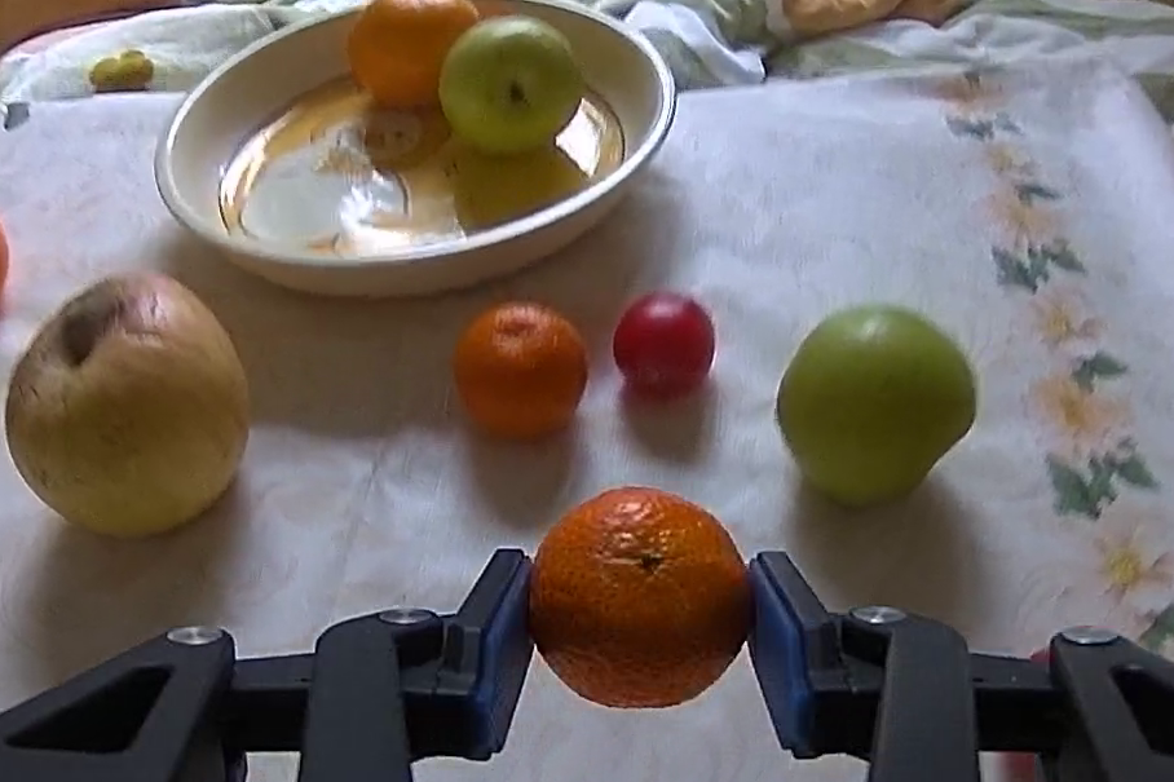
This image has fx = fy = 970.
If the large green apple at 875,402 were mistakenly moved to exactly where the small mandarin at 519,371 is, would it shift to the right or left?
Left

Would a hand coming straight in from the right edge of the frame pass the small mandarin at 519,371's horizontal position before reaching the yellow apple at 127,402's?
Yes

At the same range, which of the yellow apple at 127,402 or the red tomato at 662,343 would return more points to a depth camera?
The yellow apple

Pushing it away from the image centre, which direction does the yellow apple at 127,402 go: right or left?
Left

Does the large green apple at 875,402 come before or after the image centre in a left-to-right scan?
After

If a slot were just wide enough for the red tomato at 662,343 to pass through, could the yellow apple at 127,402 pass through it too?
No

